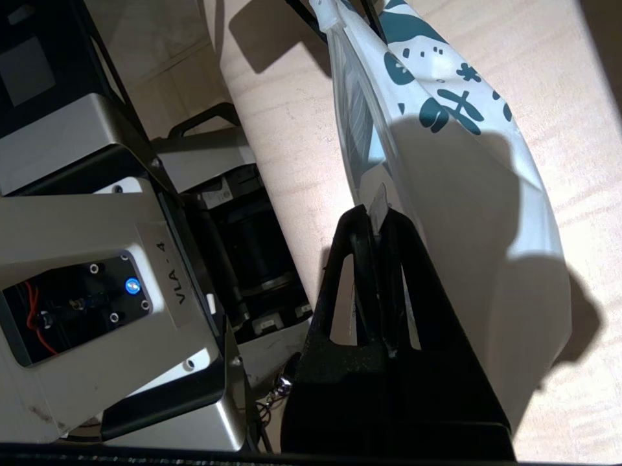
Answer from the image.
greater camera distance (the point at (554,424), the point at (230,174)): The point at (230,174).
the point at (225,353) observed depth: 17.1 in.
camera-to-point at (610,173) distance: 8.6 in.
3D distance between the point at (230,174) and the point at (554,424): 29.2 in.
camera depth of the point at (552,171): 8.9 in.
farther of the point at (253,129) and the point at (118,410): The point at (118,410).
